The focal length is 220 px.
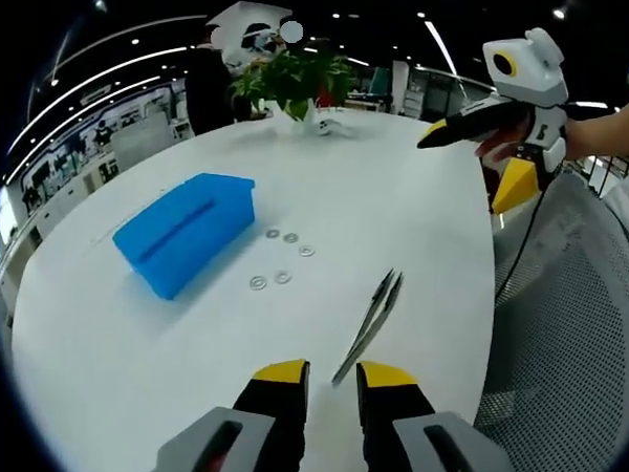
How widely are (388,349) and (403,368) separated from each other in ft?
0.064

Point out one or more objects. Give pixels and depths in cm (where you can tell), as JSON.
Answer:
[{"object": "grey mesh chair", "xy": [576, 327]}, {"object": "slim grey metal tweezers", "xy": [366, 322], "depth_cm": 16.7}]

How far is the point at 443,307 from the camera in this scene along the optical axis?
17.2 cm

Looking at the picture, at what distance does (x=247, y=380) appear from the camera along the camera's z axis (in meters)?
0.131

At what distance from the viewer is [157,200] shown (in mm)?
241

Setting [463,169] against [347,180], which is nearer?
[347,180]

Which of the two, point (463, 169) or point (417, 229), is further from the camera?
point (463, 169)

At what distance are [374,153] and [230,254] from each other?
0.432 meters

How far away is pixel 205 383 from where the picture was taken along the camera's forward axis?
12.6 centimetres

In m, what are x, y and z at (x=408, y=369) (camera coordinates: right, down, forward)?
(0.068, 0.099, 0.132)

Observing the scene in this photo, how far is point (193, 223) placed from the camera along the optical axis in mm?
282

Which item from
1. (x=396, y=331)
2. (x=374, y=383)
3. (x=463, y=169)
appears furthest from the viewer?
(x=463, y=169)

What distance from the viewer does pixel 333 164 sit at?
0.442 m

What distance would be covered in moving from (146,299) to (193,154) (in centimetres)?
56.4

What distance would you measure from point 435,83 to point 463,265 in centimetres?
593.1

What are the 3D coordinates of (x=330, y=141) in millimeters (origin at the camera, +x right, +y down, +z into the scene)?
(42, -276, 602)

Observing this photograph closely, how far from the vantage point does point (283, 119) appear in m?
0.982

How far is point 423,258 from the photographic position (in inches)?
8.82
